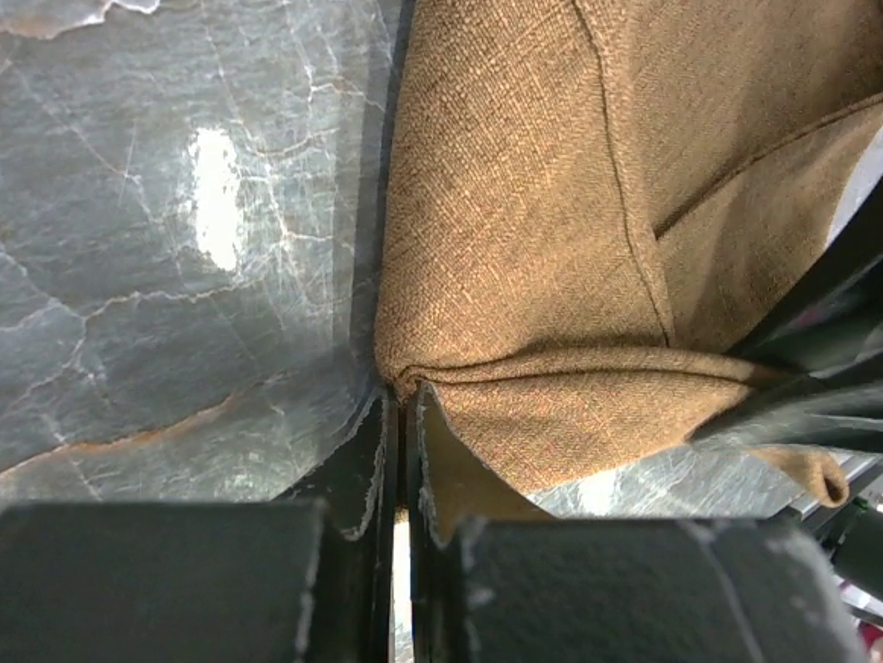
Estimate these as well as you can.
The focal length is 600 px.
Give me the side offset to the cloth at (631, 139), measured from the fingertips. Roughly is fine. Answer in a sentence.
The sideways correction needed to align the end effector with the cloth is 57 mm to the right.
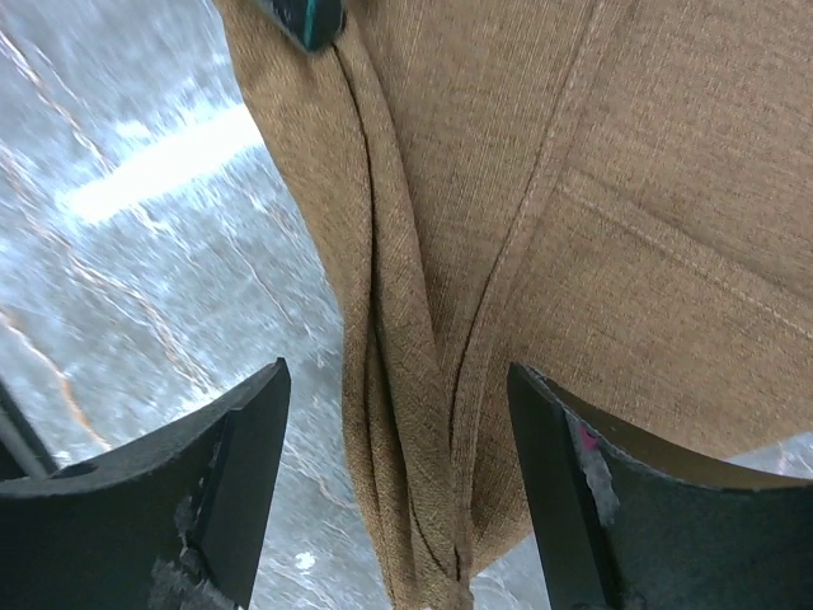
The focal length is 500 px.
Give me the side offset to the cloth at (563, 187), measured from the fingertips. Roughly is fine. Answer in a sentence.
The sideways correction needed to align the end effector with the cloth is 58 mm to the right.
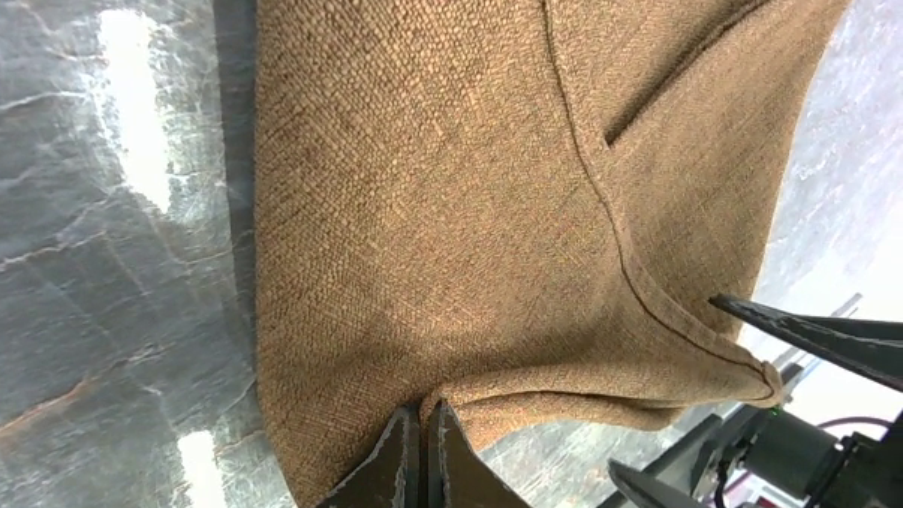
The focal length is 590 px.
Give me the side offset to the cloth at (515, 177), measured from the fingertips. Roughly is fine. Answer in a sentence.
The sideways correction needed to align the end effector with the cloth is 24 mm to the right.
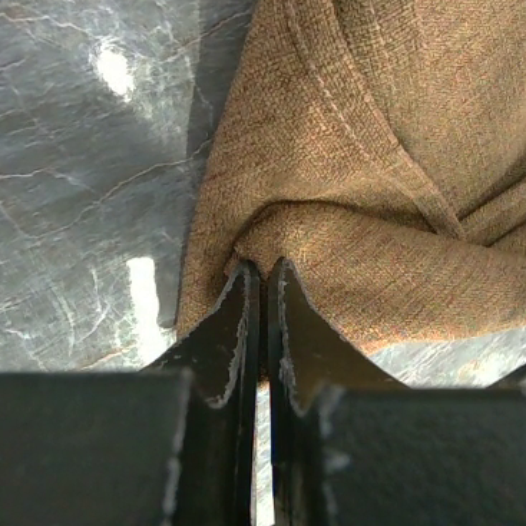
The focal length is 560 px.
Give me the side offset to the cloth at (485, 35), measured from the fingertips. Roughly is fine. Answer in a sentence.
The sideways correction needed to align the end effector with the cloth at (485, 35) is 65 mm to the right.
